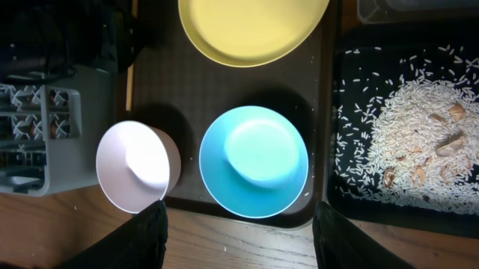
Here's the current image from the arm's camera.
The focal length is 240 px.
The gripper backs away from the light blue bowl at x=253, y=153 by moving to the left.
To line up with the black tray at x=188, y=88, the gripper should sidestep left.
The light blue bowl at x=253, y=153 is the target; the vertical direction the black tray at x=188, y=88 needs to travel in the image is down.
